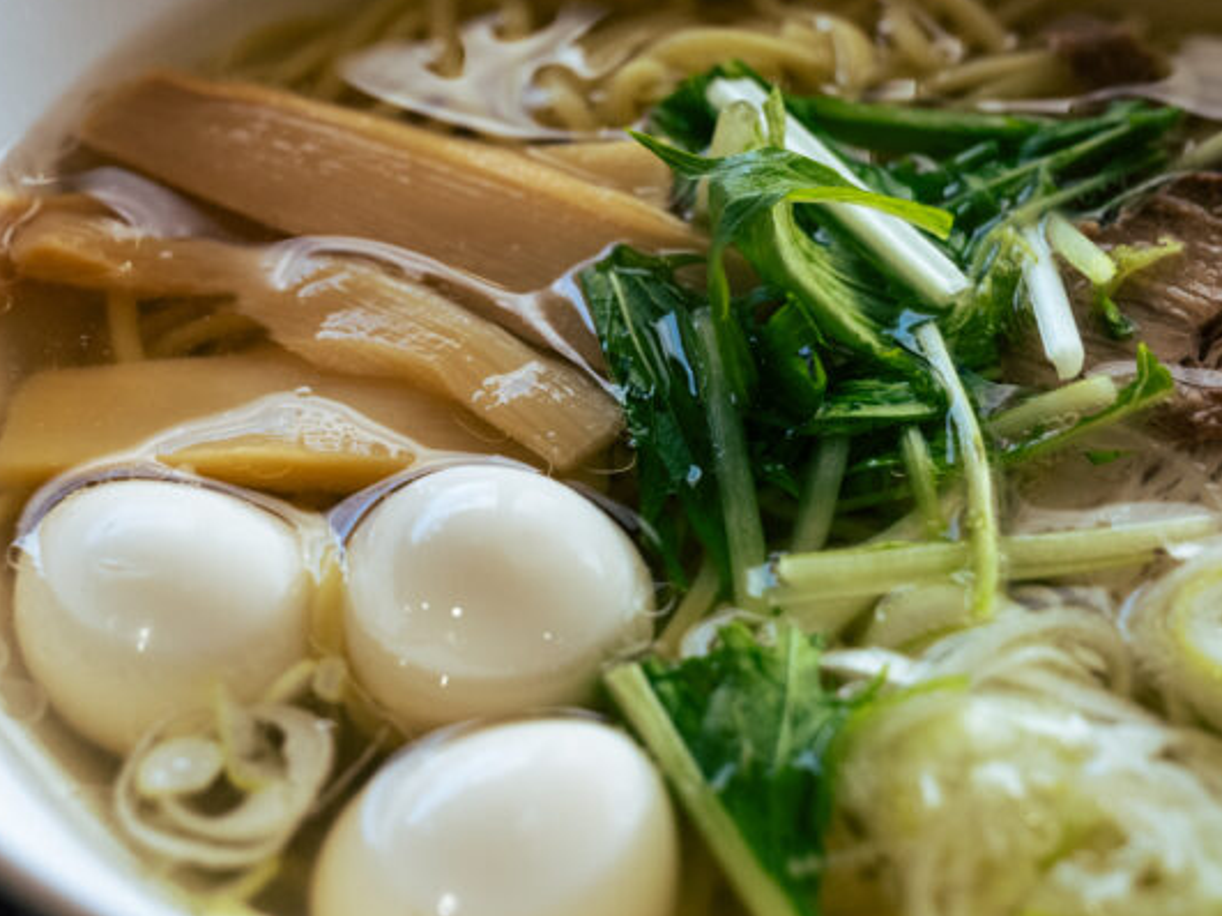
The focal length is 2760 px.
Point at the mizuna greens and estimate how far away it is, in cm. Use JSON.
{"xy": [850, 413], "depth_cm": 25.2}
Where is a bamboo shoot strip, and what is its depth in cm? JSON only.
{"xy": [371, 178], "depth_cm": 28.7}
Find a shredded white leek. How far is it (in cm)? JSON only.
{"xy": [1149, 873], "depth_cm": 21.5}
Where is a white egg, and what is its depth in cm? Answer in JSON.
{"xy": [500, 878], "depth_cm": 21.7}
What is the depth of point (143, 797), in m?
0.240
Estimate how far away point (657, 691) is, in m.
0.234
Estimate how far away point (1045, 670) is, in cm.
23.4
